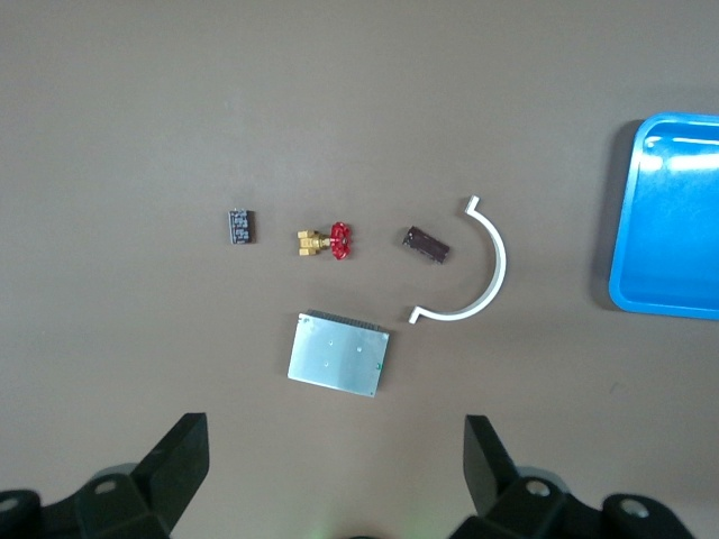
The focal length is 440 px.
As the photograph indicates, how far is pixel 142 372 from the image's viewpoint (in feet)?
2.253

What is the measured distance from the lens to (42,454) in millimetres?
720

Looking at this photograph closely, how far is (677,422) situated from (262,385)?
0.631m

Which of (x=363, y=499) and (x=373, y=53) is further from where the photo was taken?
(x=363, y=499)

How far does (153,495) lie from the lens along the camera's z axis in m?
0.114

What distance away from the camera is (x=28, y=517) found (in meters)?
0.096

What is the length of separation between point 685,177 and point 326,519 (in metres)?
0.739

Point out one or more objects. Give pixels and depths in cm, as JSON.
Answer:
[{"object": "brown capacitor", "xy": [427, 243], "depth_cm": 60.5}]

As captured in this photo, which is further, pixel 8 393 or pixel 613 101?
pixel 8 393

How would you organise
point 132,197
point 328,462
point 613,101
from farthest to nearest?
point 328,462, point 132,197, point 613,101

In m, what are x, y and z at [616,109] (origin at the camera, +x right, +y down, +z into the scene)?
(0.342, -0.223, 0.583)

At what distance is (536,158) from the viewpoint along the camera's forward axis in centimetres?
60.0

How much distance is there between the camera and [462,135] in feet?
1.974

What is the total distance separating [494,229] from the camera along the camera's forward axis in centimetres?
59.5

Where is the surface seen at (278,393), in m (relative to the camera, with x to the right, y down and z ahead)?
(-0.133, 0.186, 0.678)

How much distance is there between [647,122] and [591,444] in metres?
0.466

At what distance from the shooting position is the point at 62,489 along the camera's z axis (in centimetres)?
72.8

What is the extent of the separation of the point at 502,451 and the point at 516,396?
0.579 m
